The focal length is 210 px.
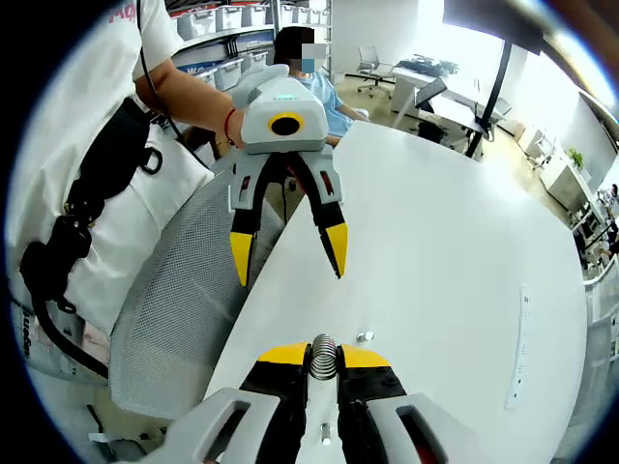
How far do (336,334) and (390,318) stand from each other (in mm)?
91

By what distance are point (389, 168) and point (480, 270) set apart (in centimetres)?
32.8

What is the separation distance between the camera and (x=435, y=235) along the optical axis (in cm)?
37.7

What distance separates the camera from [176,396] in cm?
20.9

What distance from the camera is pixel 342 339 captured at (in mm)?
292

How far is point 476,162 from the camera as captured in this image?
517 mm

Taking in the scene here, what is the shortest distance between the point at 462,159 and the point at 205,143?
5.231 ft

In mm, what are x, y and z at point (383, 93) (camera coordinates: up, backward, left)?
(2614, -2607, -1086)

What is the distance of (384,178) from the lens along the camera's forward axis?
0.456 metres

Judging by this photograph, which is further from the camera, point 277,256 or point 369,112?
point 369,112

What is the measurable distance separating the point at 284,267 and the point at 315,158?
0.700 feet

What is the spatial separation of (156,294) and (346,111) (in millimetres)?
1131

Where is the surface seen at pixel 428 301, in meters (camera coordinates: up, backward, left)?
(-0.092, -0.314, -0.192)

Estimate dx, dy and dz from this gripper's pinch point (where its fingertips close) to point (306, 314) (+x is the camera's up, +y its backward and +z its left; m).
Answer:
(-0.043, -0.187, 0.024)

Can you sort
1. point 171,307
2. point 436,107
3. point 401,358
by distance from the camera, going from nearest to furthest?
point 171,307 → point 401,358 → point 436,107

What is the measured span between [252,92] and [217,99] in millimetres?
139

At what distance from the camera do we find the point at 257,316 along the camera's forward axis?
31.1 cm

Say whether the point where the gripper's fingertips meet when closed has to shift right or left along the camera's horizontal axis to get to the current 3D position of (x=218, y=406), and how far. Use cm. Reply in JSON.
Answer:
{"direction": "left", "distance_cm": 3.5}

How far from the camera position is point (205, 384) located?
0.268 metres

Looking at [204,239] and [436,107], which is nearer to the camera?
[204,239]

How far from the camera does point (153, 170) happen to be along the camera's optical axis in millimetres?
167

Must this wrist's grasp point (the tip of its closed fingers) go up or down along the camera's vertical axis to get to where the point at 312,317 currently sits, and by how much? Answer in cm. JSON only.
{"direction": "down", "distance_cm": 4.7}

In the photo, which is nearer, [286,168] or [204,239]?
[286,168]

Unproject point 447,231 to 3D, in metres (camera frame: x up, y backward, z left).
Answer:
(0.036, -0.381, -0.277)

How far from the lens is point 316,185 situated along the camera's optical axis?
0.181m

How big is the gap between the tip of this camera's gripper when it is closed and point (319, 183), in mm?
134

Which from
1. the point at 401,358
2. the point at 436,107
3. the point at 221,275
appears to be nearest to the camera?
the point at 401,358
